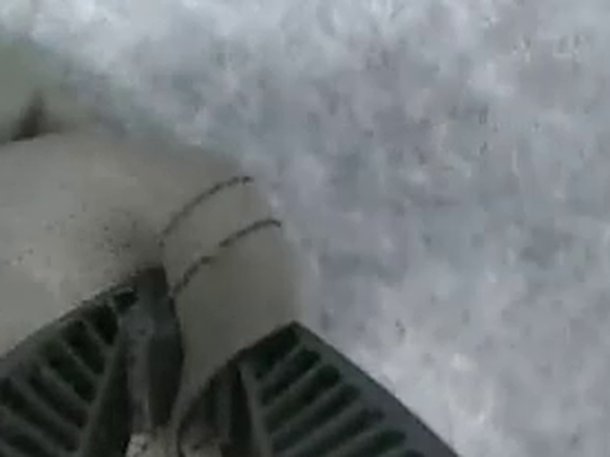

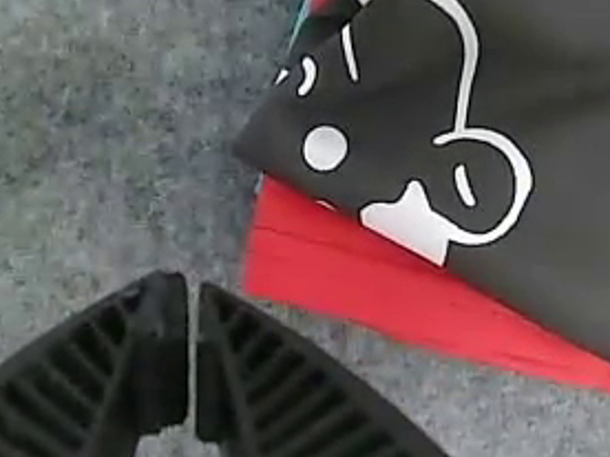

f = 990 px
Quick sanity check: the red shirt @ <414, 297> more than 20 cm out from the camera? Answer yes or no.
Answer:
yes
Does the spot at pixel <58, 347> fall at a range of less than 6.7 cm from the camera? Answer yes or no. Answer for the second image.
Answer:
no
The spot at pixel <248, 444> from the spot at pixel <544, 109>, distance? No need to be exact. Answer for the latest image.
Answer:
15 cm
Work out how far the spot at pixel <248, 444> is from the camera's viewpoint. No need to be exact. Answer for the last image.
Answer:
10 cm
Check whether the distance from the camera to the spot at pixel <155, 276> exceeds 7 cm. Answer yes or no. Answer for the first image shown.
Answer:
yes
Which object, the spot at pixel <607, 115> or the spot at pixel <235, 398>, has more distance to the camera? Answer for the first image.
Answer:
the spot at pixel <607, 115>
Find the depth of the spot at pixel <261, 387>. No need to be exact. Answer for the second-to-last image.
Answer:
11 cm
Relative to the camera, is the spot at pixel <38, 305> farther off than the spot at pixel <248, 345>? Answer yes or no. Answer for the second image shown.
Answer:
yes
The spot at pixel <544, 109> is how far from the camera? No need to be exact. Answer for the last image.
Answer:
24 cm
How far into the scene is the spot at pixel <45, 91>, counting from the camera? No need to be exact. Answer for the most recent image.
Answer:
26 cm
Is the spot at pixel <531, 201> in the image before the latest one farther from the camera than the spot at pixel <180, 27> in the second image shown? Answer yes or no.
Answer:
no
